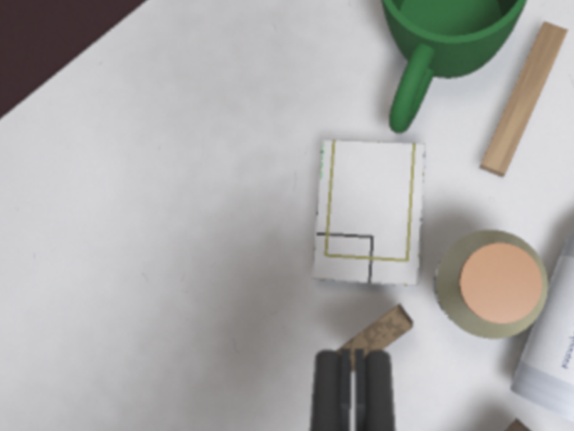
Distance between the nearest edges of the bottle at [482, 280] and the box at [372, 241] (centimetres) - 0.8 centimetres
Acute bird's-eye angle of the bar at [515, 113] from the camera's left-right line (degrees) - 65 degrees
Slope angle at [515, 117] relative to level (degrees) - 1 degree
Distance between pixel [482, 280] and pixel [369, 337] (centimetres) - 6.9 centimetres
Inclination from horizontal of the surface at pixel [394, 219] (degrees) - 0 degrees
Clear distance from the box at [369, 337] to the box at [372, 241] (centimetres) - 0.9 centimetres
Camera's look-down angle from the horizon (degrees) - 77 degrees
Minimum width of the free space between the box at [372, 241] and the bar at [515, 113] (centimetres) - 2.9 centimetres
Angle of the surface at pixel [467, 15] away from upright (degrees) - 90 degrees
